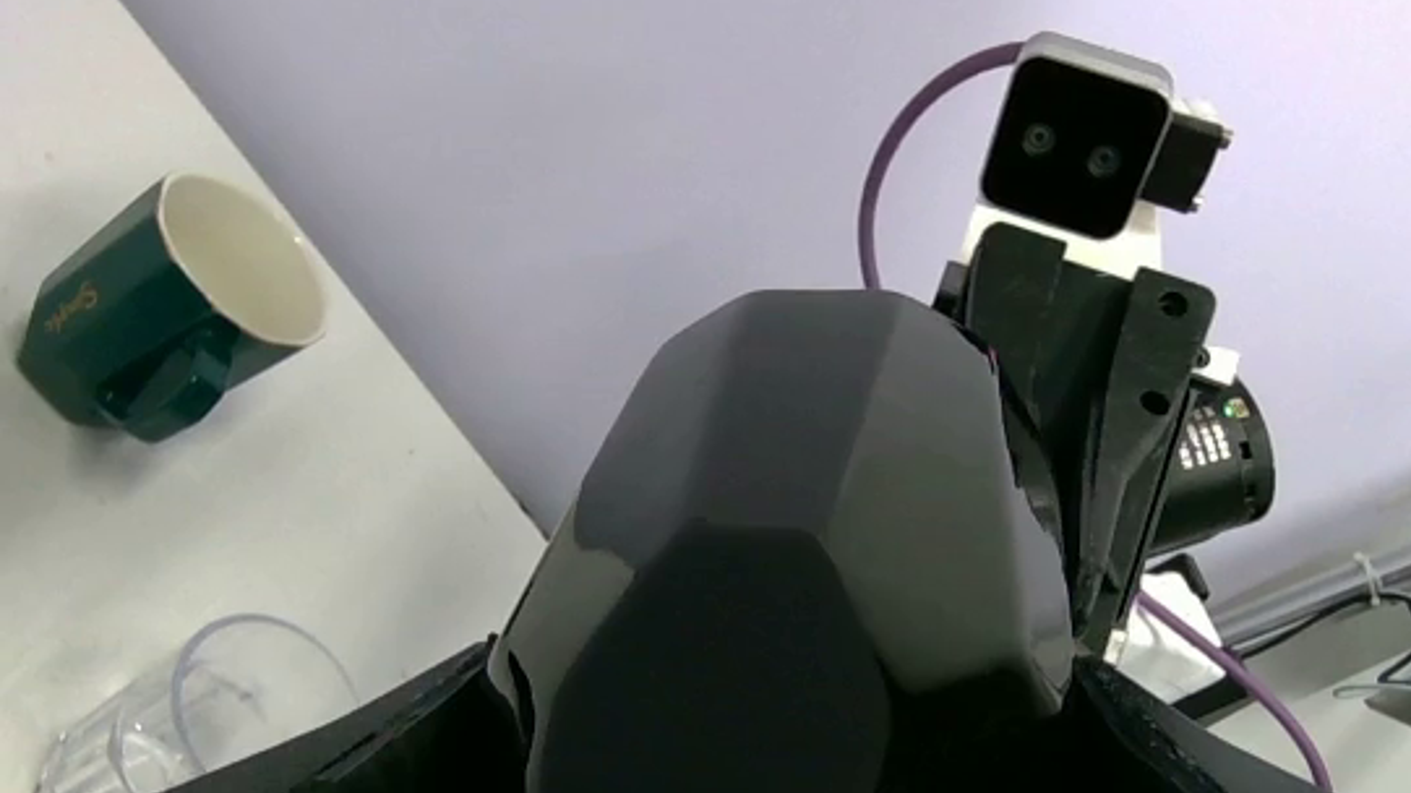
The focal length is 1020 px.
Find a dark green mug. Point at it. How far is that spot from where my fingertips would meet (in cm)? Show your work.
Where the fingertips would meet: pixel (787, 670), depth ≈ 14.9 cm
Dark green mug: pixel (191, 293), depth ≈ 40.6 cm
Ahead = object depth - fingertip depth = 40.6 - 14.9 = 25.7 cm
Right of the fingertips ≈ -25.0 cm
Down from the fingertips ≈ -12.0 cm
Total distance = √(ahead² + right² + down²) = √(25.7² + (-25.0)² + (-12.0)²) = 37.8 cm
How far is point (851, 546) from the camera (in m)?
0.116
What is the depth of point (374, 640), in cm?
57.0
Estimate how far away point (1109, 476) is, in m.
0.204
